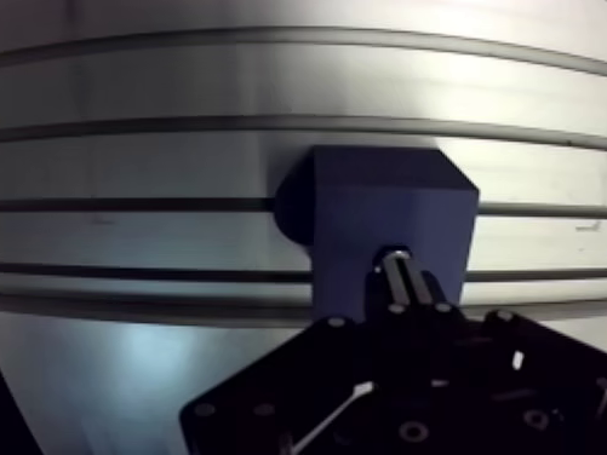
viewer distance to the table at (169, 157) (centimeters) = 26.3
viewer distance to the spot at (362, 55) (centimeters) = 23.9
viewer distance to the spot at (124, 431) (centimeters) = 34.9
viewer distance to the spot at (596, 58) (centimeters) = 23.4
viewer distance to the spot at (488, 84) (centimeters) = 24.5
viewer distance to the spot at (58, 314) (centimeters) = 30.0
